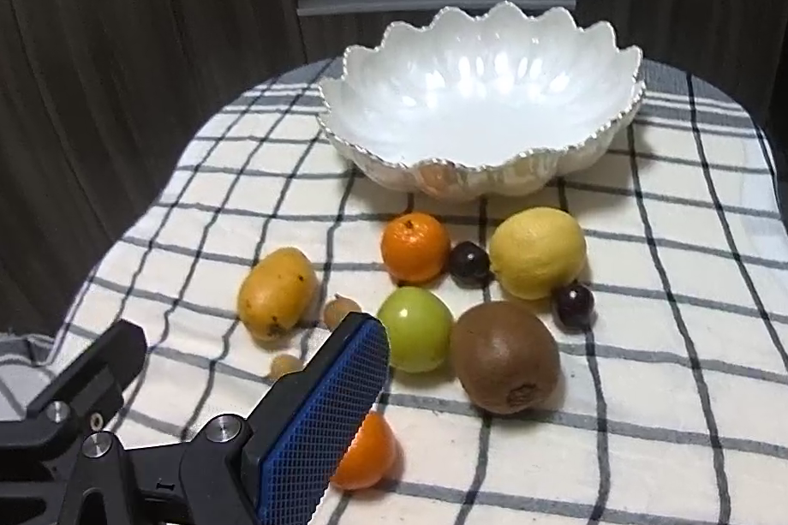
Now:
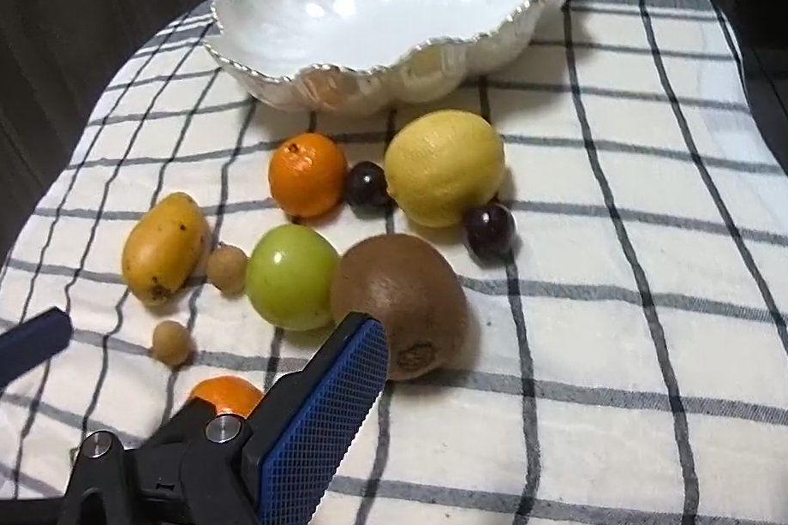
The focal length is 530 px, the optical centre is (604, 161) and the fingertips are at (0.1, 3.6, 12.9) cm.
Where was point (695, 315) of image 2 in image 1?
[732, 377]
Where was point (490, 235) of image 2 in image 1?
[576, 309]
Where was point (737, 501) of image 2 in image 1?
[760, 516]
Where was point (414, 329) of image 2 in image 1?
[526, 372]
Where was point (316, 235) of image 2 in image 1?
[435, 298]
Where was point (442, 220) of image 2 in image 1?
[535, 294]
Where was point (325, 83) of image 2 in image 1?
[437, 173]
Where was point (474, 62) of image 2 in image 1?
[561, 168]
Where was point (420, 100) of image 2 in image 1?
[513, 194]
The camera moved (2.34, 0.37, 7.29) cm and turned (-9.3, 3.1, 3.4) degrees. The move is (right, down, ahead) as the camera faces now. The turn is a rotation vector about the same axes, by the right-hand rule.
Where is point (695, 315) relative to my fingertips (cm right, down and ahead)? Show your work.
Same point in image 1: (732, 377)
Lens distortion: too large to triangulate
Depth ≈ 23.2 cm
Right of the camera ≈ 4.1 cm
Down from the camera ≈ 7.0 cm
Offset = (right, down, depth) − fingertips = (4.1, 7.0, 23.2) − (0.1, 3.6, 12.9) = (4.0, 3.4, 10.3) cm
Between the fingers? no
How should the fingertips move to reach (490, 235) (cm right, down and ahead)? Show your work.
Same point in image 1: (576, 309)
Lens distortion: small
Without the rotation = (576, 309) rotated by (9.3, -3.1, -3.4) degrees = (555, 222)
Parallax in x = 555 − 490 = 65 px
Pixels from centre = 555 − 604 = -49 px
Depth = (focal length × move right − pixels from centre × move ahead) / parallax = (530 × 2.34 − (-49) × 7.29) / 65 = (1240.2 − (-357.21)) / 65 = 1597.41 / 65 = 24.6 cm
Right of the camera ≈ -5.4 cm
Down from the camera ≈ 3.6 cm
Offset = (right, down, depth) − fingertips = (-5.4, 3.6, 24.6) − (0.1, 3.6, 12.9) = (-5.5, 0.0, 11.7) cm
Between the fingers? no
